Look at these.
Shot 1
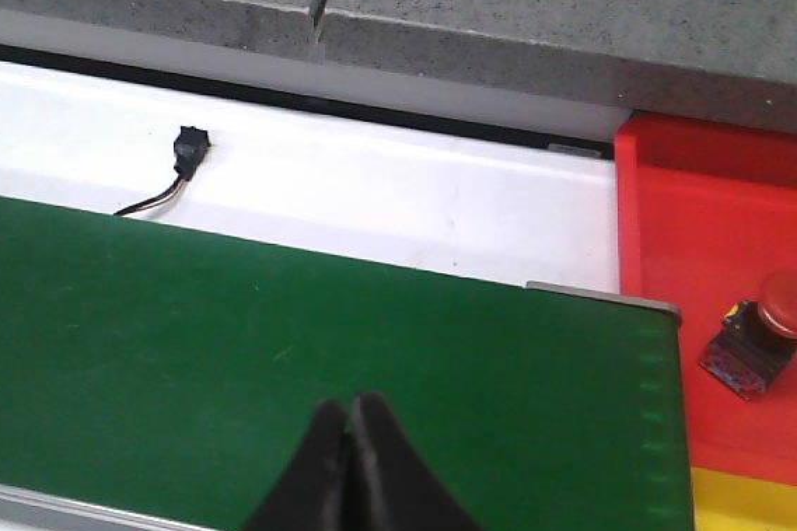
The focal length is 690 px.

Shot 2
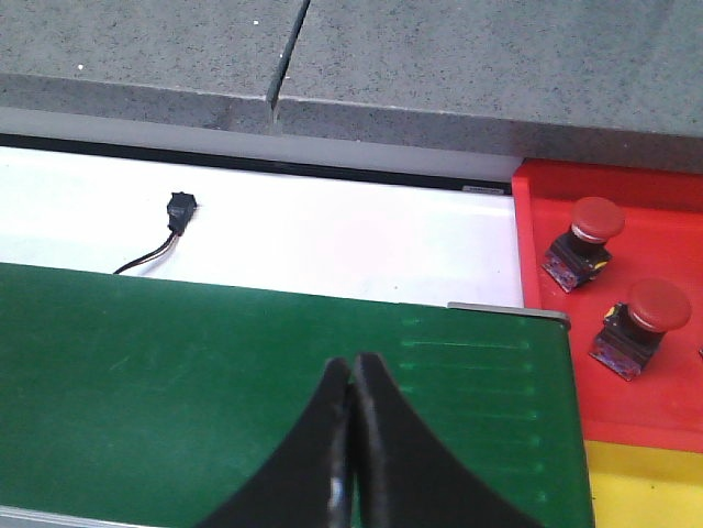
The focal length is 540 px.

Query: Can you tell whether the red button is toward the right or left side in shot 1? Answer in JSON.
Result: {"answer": "right"}
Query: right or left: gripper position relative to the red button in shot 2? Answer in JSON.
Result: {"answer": "left"}
